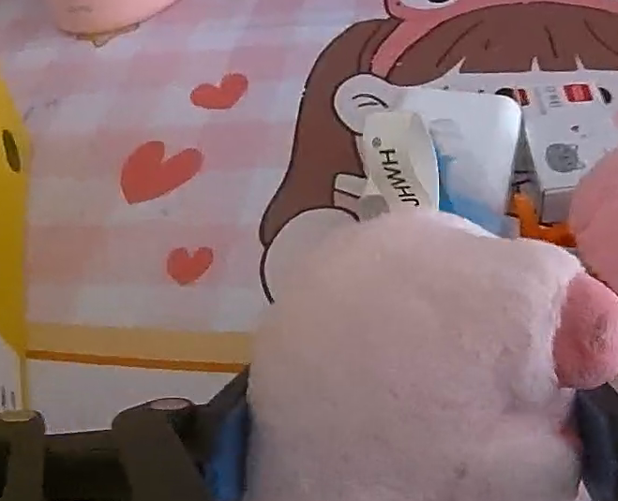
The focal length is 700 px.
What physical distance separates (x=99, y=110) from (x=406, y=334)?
225 millimetres

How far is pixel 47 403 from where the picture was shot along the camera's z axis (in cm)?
20.4

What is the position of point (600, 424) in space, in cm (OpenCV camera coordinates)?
(4.4, 2.8, 9.9)

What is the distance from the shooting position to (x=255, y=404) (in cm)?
12.0

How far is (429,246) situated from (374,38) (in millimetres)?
198

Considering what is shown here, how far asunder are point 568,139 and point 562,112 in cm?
1.3

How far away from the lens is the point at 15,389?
0.198 metres

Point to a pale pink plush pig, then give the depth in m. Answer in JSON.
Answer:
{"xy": [420, 334], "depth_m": 0.109}

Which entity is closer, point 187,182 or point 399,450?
point 399,450

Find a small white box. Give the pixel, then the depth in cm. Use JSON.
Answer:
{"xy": [561, 138], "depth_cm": 21.5}

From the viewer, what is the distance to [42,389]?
0.682 ft

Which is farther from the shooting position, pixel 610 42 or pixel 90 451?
pixel 610 42

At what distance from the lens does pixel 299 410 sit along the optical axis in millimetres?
114

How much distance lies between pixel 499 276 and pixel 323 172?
142 millimetres

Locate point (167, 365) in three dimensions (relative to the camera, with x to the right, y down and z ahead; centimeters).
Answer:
(-4.3, 3.4, 20.6)

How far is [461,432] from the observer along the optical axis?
105 mm

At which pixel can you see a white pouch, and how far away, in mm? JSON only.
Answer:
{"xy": [467, 156], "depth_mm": 203}

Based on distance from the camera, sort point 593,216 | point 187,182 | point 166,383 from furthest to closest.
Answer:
point 187,182, point 166,383, point 593,216

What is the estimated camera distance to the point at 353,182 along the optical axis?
23.9 centimetres

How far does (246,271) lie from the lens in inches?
8.77
